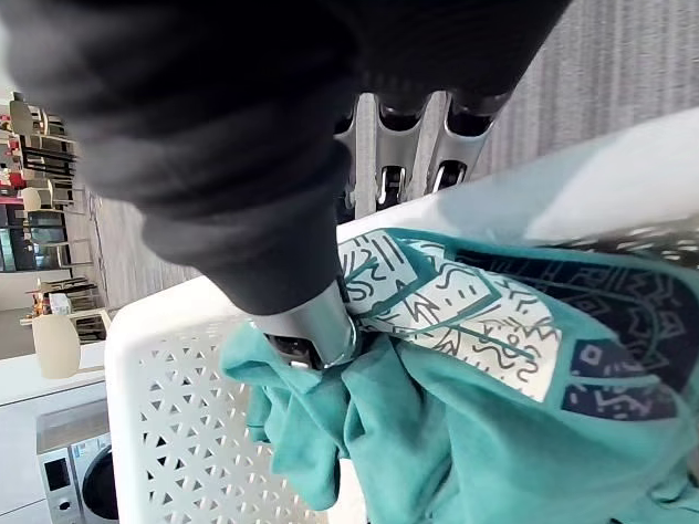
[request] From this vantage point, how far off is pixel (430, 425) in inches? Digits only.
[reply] 4.0
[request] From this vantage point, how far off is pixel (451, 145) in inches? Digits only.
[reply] 5.0
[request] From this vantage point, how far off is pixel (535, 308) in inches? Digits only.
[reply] 3.3
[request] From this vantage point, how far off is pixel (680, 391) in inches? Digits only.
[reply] 3.4
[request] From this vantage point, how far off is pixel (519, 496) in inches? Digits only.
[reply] 3.4
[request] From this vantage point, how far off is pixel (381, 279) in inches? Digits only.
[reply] 3.7
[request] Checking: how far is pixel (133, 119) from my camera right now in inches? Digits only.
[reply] 1.6
